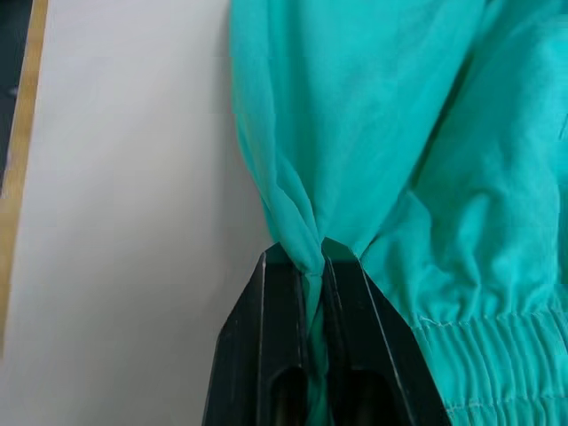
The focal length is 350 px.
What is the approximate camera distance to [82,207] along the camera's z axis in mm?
104

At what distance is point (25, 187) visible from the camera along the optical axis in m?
0.102

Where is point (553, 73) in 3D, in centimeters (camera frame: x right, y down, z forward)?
(8.7, -4.4, 11.1)

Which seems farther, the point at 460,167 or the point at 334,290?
the point at 460,167

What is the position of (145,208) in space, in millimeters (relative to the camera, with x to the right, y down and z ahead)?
(-42, -1, 106)

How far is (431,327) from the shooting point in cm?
9.4

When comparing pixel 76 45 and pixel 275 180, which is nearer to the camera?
pixel 275 180

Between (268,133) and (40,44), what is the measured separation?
0.091 meters

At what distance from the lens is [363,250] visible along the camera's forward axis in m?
0.098

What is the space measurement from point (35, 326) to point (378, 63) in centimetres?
12.3

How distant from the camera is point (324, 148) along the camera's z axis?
9.5cm

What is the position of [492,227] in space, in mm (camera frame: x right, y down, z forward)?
(62, 5, 103)

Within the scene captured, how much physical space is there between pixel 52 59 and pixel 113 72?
0.066 ft

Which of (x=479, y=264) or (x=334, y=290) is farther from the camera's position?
(x=479, y=264)

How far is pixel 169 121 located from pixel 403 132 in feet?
0.251

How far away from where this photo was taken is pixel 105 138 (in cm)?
11.4

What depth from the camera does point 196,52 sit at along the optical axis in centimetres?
12.9

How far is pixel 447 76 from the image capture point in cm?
12.0

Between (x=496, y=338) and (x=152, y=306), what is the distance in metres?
0.094

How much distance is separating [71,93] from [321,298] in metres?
0.109

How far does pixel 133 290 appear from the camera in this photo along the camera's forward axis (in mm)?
99
